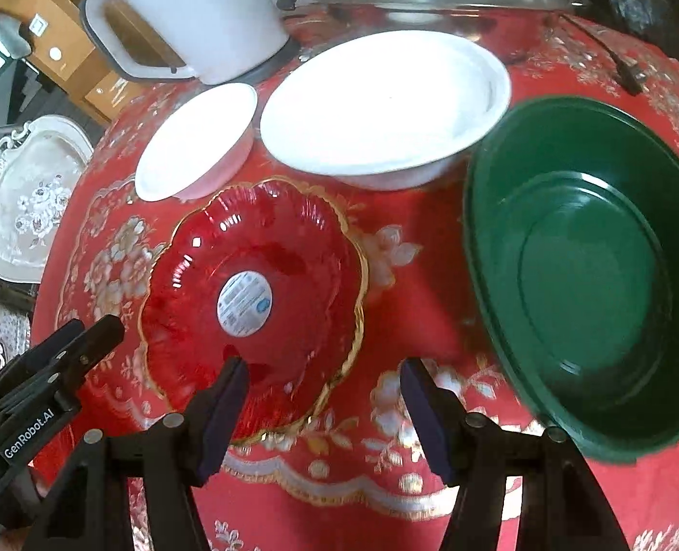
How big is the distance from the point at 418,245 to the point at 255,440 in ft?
0.448

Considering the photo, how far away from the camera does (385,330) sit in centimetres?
15.5

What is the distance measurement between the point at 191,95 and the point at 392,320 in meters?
0.410

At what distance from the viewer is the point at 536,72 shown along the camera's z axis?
0.590 feet

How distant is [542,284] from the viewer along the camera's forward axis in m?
0.135

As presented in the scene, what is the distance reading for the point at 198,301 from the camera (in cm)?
19.5

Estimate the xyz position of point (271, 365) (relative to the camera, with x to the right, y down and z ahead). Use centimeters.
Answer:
(-3.9, 5.2, 16.4)

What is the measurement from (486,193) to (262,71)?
300 mm

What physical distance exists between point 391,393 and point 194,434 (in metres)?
0.103

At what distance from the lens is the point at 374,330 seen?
6.15 inches

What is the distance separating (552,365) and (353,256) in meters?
0.121

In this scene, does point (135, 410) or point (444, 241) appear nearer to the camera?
point (444, 241)

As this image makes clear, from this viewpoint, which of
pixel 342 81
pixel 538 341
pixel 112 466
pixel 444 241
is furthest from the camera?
pixel 342 81

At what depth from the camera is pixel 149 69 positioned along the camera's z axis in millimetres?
226

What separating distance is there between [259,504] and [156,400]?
0.369ft

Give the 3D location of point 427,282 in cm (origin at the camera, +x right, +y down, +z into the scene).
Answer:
(4.8, 0.4, 15.6)

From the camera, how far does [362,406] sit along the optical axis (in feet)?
0.474

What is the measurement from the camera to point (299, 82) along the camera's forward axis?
0.178 m

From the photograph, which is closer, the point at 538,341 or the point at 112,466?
the point at 112,466

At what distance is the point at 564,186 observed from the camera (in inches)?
5.27

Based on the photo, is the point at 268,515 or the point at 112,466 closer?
the point at 112,466

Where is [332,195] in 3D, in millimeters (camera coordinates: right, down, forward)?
(-5, -53, 192)

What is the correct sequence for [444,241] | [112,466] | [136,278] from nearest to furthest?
[112,466] < [444,241] < [136,278]
